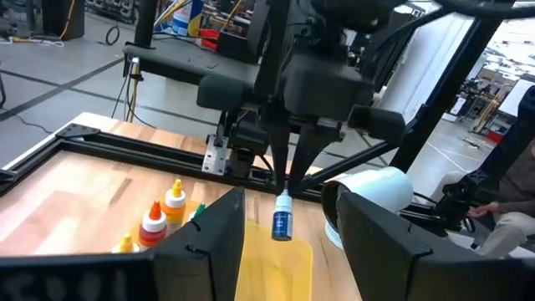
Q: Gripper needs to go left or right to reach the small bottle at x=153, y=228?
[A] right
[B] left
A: B
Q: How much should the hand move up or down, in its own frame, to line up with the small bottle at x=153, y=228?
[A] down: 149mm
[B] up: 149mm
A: A
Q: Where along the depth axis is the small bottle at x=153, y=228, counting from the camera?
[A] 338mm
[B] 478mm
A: A
